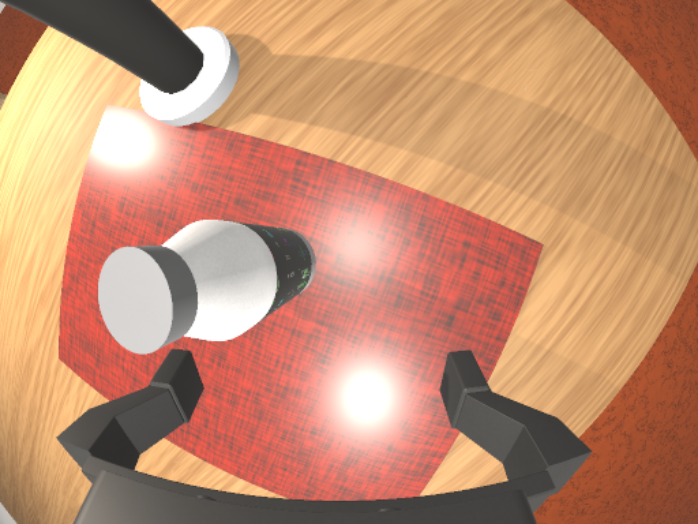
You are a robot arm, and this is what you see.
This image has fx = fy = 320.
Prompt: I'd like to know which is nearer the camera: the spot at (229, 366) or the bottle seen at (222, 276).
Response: the bottle seen at (222, 276)

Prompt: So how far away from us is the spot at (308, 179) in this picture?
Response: 21.7 cm

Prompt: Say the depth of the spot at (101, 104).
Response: 23.1 cm

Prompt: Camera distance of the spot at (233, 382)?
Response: 23.2 cm

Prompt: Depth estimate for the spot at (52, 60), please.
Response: 23.5 cm

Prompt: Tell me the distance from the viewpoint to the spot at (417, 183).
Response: 21.3 cm

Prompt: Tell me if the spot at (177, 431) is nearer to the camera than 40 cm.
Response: yes

